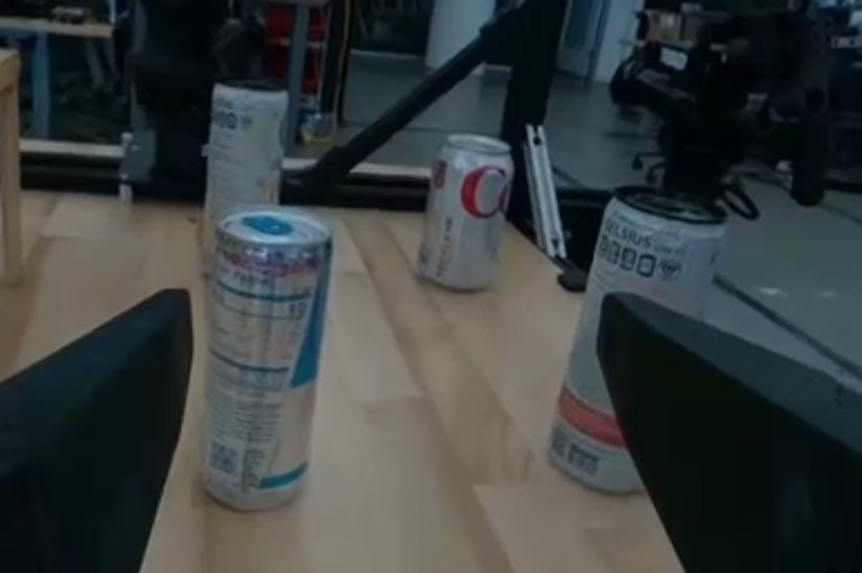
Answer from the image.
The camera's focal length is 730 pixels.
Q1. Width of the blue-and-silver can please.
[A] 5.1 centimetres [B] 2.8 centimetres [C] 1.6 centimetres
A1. A

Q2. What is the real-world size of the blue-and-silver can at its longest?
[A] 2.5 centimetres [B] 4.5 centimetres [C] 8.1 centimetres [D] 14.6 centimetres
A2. D

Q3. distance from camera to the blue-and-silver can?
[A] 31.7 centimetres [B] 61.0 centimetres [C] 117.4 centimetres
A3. A

